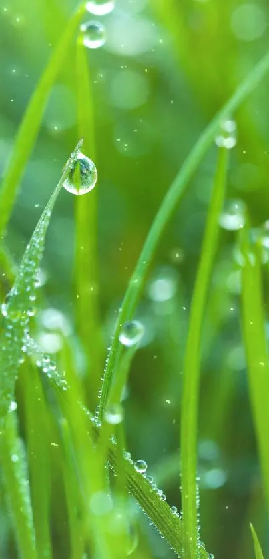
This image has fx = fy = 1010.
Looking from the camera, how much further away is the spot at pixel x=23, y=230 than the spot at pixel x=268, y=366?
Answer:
~0.039 m
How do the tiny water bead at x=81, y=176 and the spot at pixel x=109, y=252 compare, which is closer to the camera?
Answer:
the tiny water bead at x=81, y=176
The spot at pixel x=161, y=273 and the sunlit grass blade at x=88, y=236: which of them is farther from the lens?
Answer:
the spot at pixel x=161, y=273
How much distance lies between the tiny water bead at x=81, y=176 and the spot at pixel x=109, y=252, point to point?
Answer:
~0.035 m
